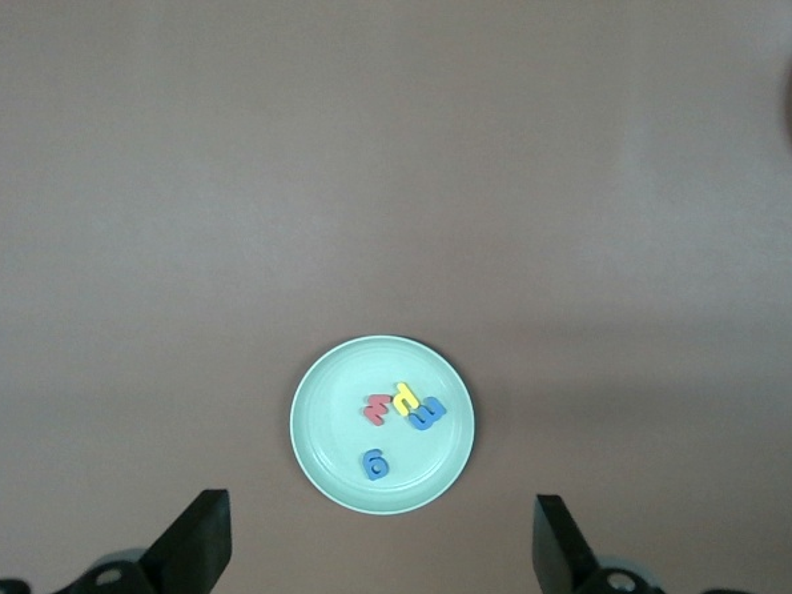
<question>How far back from the lens is the green plate @ <425, 453>? Tell me briefly.</question>
<answer>It's 23.0 inches away.</answer>
<question>Does the end effector need a leftward or rightward shift to align with the green plate @ <425, 453>? Tell me briefly.</question>
<answer>Right!</answer>
